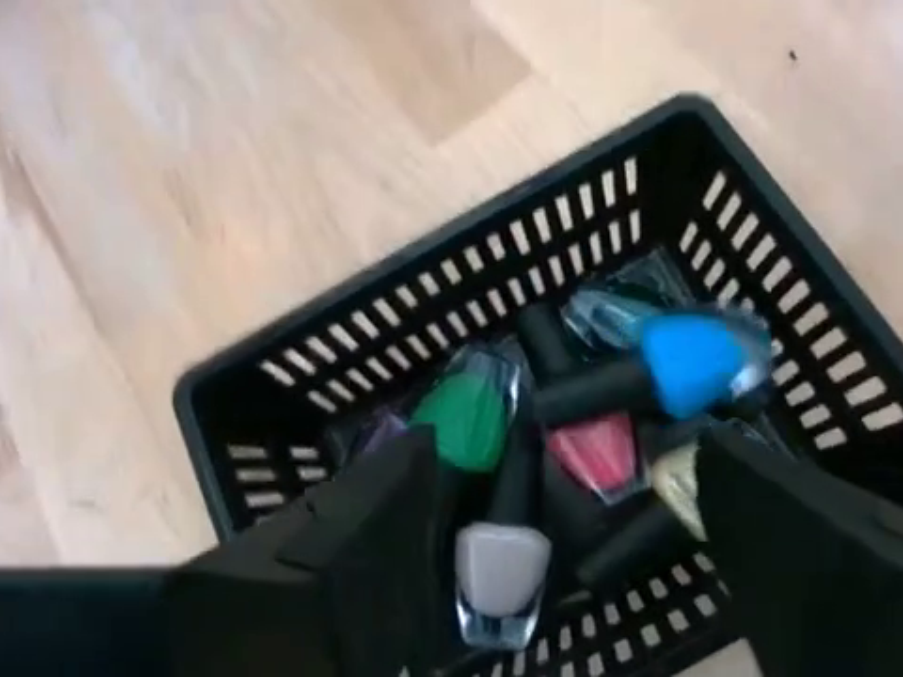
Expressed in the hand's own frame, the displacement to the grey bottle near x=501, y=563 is 1.1 cm left, 5.7 cm down and 3.7 cm forward.
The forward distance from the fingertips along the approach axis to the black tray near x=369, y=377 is 6.7 cm.
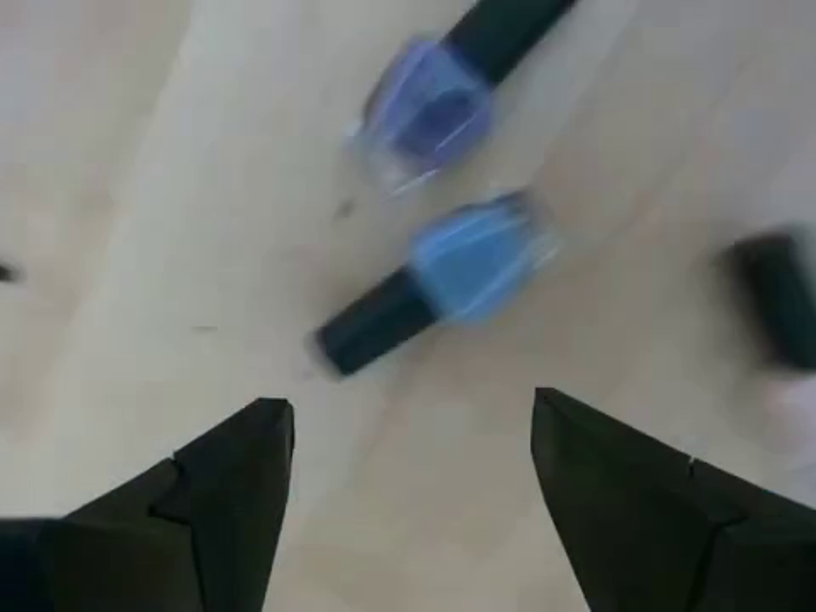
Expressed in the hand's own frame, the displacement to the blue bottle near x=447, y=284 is 1.1 cm right, 1.6 cm up and 3.1 cm forward.
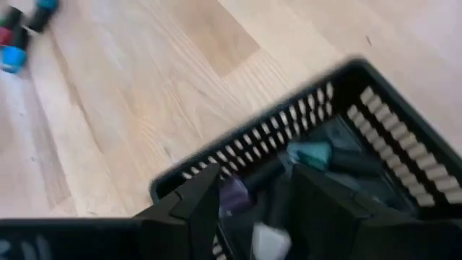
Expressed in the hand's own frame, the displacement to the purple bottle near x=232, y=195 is 1.0 cm left, 4.5 cm down and 4.4 cm forward.
